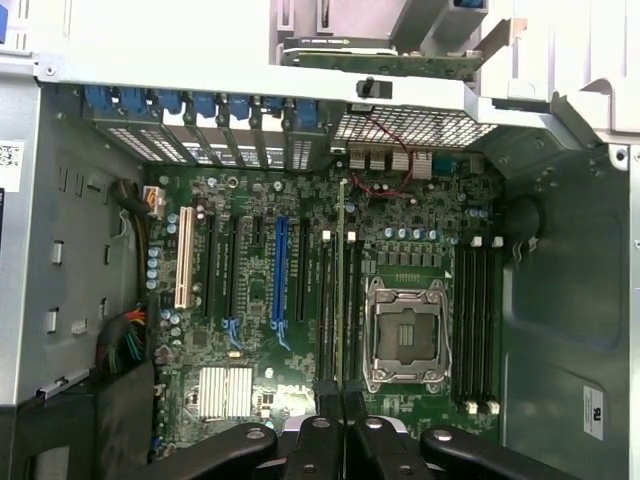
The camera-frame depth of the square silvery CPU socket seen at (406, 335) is 35.3 cm.
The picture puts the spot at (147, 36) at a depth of 36.7 cm.
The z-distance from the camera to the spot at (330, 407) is 11.5 cm.
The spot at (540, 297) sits 31.5 cm from the camera.
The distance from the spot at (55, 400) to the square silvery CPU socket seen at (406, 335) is 26.3 cm.
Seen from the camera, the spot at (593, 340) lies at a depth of 25.2 cm.
